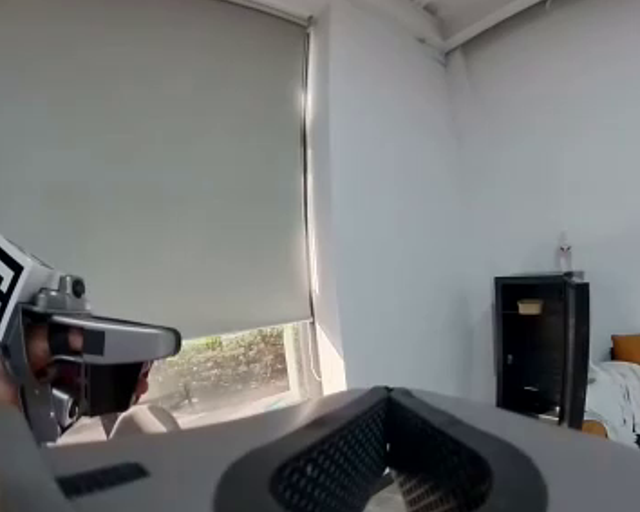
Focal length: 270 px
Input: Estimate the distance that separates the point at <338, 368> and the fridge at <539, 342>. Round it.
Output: 3 ft
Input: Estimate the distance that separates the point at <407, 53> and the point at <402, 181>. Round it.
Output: 3 ft
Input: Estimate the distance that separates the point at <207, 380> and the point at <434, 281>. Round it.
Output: 4 ft
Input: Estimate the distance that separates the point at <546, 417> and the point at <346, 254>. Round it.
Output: 4 ft
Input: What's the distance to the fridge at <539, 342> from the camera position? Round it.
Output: 3 ft
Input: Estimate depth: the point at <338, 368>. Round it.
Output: 4 ft
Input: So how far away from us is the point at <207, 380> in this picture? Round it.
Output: 4 ft
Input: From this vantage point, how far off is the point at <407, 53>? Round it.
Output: 5 ft
